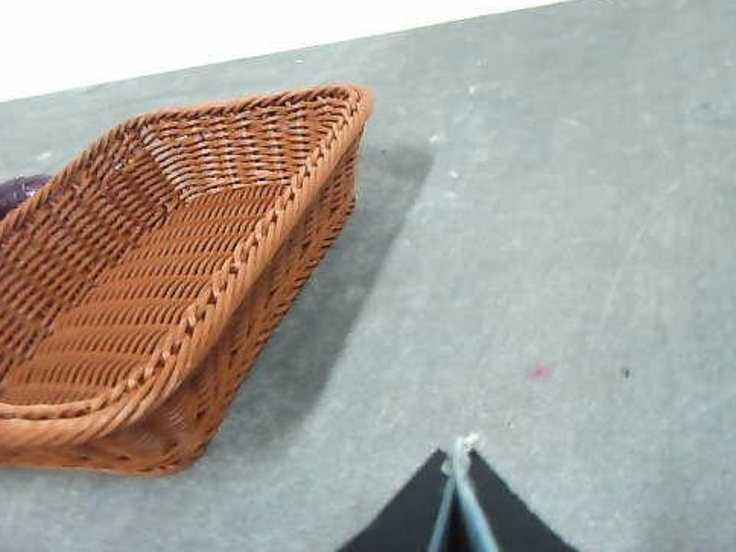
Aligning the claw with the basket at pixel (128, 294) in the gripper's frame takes 19.6 cm left and 5.4 cm down.
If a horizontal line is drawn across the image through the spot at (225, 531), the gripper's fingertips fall above it.
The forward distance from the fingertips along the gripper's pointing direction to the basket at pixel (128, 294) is 26.9 cm.
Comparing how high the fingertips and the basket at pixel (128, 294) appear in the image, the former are lower.
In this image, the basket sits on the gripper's left.
